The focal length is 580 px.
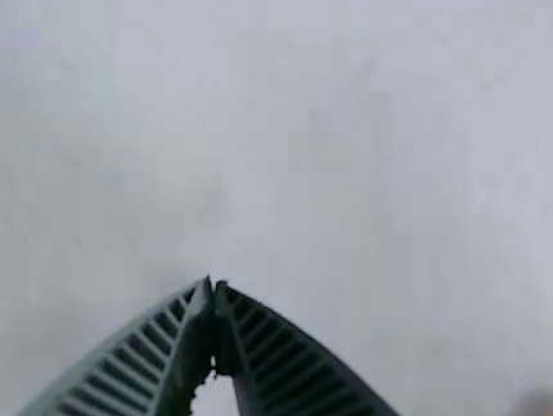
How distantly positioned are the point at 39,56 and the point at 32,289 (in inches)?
2.65

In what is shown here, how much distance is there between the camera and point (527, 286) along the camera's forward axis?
17.2cm

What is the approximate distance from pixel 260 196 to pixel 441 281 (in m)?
0.057

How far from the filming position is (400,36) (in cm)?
17.9

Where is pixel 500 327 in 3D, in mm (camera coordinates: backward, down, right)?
(-169, 34, 63)

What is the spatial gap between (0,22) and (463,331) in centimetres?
16.1

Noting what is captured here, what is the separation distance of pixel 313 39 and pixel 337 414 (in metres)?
0.118

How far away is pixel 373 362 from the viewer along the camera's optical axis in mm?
164

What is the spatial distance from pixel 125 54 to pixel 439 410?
0.135 meters

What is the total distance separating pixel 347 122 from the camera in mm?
173

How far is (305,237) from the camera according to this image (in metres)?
0.166

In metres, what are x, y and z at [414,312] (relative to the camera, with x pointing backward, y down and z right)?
(-0.167, 0.029, 0.039)

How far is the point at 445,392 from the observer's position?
0.542 ft

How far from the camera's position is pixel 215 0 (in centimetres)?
17.4

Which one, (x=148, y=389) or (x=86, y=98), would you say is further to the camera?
(x=86, y=98)

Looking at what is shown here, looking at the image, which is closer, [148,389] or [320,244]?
[148,389]

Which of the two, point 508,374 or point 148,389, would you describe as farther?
point 508,374

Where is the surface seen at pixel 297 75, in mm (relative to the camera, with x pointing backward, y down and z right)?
(-173, -40, 6)

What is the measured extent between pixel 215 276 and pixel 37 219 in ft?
0.170

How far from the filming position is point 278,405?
3.71 inches

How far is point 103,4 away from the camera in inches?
6.71
